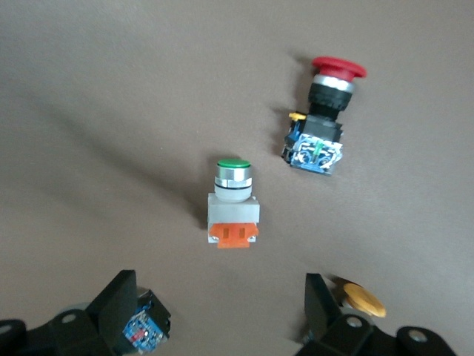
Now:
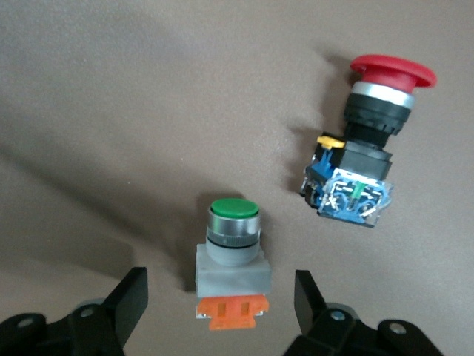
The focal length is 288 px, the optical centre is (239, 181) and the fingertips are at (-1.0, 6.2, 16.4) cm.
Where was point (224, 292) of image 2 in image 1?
[227, 220]
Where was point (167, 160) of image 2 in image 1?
[186, 132]
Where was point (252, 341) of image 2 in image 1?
[250, 269]
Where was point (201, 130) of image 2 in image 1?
[210, 112]
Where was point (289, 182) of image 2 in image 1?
[273, 148]
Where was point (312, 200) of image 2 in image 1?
[288, 158]
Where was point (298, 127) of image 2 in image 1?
[278, 108]
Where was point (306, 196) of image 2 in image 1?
[284, 156]
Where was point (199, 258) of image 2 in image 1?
[210, 200]
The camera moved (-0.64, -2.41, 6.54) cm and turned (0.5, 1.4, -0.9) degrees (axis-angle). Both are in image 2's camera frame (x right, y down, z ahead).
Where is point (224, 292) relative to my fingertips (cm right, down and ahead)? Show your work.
Same point in image 1: (227, 220)
Lens distortion: small
With the camera's turn undone = (227, 220) rotated by (-0.5, -1.4, 0.9) degrees = (219, 222)
Parallax in y = 222 - 292 = -70 px
Pixels from centre = 222 - 181 = 41 px
Depth = (focal length * move down - pixels from centre * move ahead) / parallax = (288 * (-2.41) - 41 * 6.54) / (-70) = (-694.08 - 268.14) / (-70) = -962.22 / (-70) = 13.7 cm
Right of the camera = (x - centre x) * depth / focal length = (224 - 239) * 13.7 / 288 = -0.7 cm
Down from the camera = (y - centre y) * depth / focal length = (292 - 181) * 13.7 / 288 = 5.3 cm
From the fingertips = (right, down, depth) - fingertips = (-0.7, 5.3, 13.7) - (-1.0, 6.2, 16.4) = (0.3, -0.9, -2.7) cm
Is that point where the fingertips would close? maybe
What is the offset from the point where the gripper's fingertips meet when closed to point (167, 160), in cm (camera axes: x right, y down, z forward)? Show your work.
Same point in image 1: (186, 132)
Lens distortion: small
With the camera's turn undone = (186, 132) rotated by (-0.5, -1.4, 0.9) degrees = (180, 133)
Parallax in y = 133 - 160 = -27 px
Pixels from centre = 133 - 181 = -48 px
Depth = (focal length * move down - pixels from centre * move ahead) / parallax = (288 * (-2.41) - (-48) * 6.54) / (-27) = (-694.08 - (-313.92)) / (-27) = -380.16 / (-27) = 14.1 cm
Right of the camera = (x - centre x) * depth / focal length = (167 - 239) * 14.1 / 288 = -3.5 cm
Down from the camera = (y - centre y) * depth / focal length = (160 - 181) * 14.1 / 288 = -1.0 cm
From the fingertips = (right, down, depth) - fingertips = (-3.5, -1.0, 14.1) - (-1.0, 6.2, 16.4) = (-2.5, -7.2, -2.3) cm
Is that point where the fingertips would close? no
